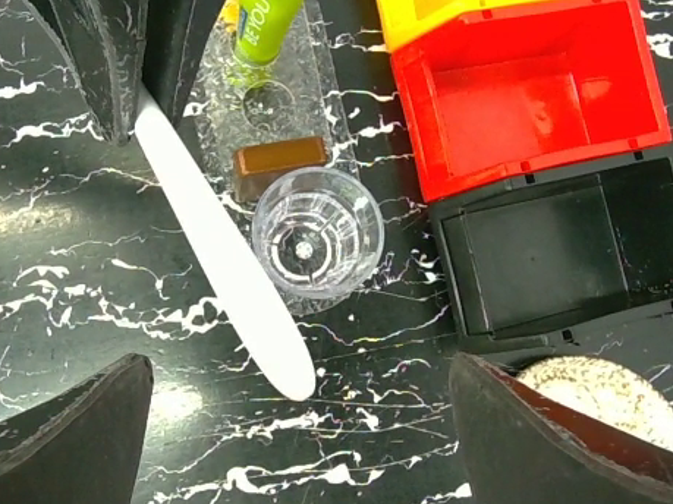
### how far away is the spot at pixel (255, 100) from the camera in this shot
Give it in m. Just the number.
0.392

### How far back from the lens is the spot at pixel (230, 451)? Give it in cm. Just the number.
42.1

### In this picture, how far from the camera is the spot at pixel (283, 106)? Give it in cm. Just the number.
39.4

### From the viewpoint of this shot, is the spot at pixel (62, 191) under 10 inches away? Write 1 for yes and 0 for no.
0

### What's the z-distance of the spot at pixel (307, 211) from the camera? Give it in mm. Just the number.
442

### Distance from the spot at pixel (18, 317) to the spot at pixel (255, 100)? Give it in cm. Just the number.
23.3

